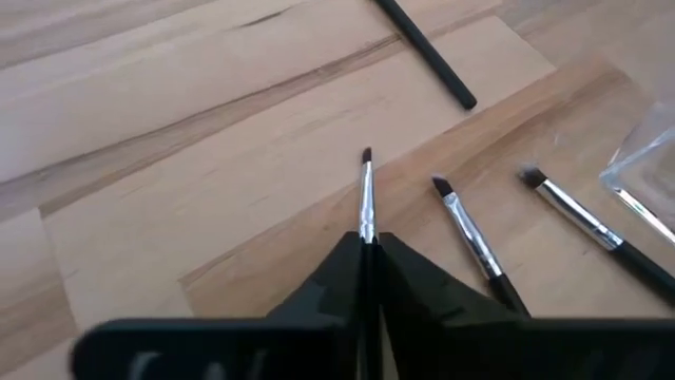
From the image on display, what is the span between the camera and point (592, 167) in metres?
0.111

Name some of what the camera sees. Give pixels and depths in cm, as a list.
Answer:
- silver ferrule [367,234]: 10.2 cm
- black brush handle [428,53]: 12.5 cm
- thin silver-ferruled brush [367,195]: 10.6 cm

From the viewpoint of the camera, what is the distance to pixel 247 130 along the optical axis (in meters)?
0.114

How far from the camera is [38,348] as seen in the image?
8.8 centimetres

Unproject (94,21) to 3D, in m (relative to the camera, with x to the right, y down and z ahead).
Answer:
(-0.094, -0.066, 0.130)

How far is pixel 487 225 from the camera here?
10.3 cm

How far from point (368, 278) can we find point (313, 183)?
0.033m

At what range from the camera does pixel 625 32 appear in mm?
134

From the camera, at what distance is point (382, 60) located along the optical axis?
12.6 centimetres

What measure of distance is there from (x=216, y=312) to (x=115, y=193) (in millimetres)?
50

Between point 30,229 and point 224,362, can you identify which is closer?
point 224,362

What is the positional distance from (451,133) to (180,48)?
103mm

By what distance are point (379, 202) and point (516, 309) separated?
1.90 inches

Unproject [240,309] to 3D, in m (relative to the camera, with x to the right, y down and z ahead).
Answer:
(-0.027, 0.032, 0.093)

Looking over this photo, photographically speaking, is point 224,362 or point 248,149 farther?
point 248,149

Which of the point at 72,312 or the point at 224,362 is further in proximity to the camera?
the point at 72,312

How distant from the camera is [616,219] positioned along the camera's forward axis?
0.105 meters

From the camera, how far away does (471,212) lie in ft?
0.344
